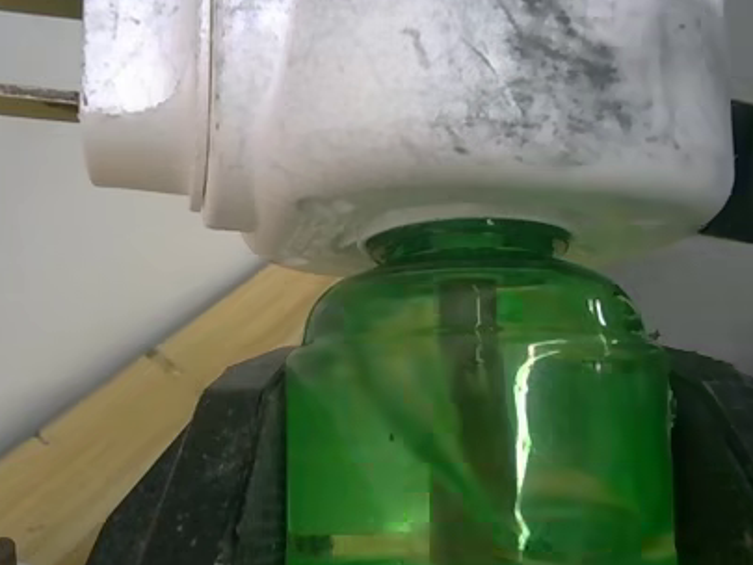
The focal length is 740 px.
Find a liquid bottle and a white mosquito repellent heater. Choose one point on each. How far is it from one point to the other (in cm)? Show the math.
Liquid bottle: at (480, 424), depth ≈ 6.9 cm
White mosquito repellent heater: at (462, 73), depth ≈ 6.5 cm
Difference across the image ≈ 3.2 cm
Depth difference = 6.9 - 6.5 = 0.4 cm
Distance = √(difference across the image² + depth difference²) = √(3.2² + 0.4²) = 3.2 cm
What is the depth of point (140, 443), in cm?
33.3
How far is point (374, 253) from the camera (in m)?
0.085
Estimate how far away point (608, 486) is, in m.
0.070
